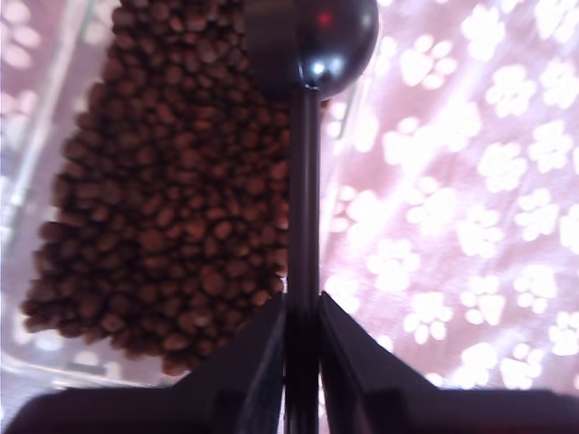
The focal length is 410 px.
Q: How far into the scene is the surface at (239, 280), counting from the camera (millimetres)?
A: 179 millimetres
Q: Estimate how far from the lens the spoon at (312, 41) is. (in millimetres)
A: 115 millimetres
Q: How far is the cat food at (164, 208) from the spoon at (312, 41) (millimetres)?
A: 99 millimetres
Q: How far into the scene is the cat food at (164, 208), counting from the camera (millimetres)?
A: 177 millimetres
Q: Say whether the surface at (312, 240) sits closer to the lens than the surface at (226, 240) does. Yes or no?
A: Yes
Q: Please compute the straight-line distance between the surface at (233, 74) and the surface at (241, 346). (in millimetres)
A: 126 millimetres
Q: From where this photo was taken, how far away is the surface at (12, 385) (millimetres)?
A: 194 millimetres
